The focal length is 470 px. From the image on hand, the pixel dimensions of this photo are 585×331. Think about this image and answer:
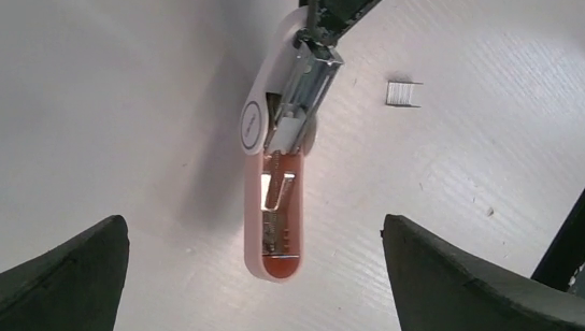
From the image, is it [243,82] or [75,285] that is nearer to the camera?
[75,285]

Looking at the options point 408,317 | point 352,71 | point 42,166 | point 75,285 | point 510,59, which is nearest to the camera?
point 75,285

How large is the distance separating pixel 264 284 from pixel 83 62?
13.7 cm

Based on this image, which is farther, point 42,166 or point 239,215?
point 239,215

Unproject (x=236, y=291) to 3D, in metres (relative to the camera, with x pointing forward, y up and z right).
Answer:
(0.233, -0.064, -0.029)

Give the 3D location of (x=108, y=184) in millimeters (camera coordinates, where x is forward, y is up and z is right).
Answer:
(194, -8, -79)

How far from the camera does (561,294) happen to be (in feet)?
0.28

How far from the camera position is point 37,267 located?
0.312ft

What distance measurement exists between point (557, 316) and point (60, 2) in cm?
18.5

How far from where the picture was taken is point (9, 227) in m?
0.18

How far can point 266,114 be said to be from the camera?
0.19 meters

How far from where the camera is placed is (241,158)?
0.22 meters

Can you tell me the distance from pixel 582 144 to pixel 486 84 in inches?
4.09

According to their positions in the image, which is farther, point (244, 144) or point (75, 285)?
point (244, 144)

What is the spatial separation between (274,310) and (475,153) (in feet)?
0.50

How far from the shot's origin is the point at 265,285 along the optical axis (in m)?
0.24

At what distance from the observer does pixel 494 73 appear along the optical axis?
10.96 inches

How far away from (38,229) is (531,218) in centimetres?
29.9

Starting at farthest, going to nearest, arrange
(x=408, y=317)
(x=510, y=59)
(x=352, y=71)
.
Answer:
1. (x=510, y=59)
2. (x=352, y=71)
3. (x=408, y=317)

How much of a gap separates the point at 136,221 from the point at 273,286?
0.266 ft

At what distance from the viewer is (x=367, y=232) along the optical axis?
262 mm

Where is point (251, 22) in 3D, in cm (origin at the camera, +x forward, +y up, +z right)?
(20.8, 6.4, -1.9)

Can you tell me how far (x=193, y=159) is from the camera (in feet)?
0.69
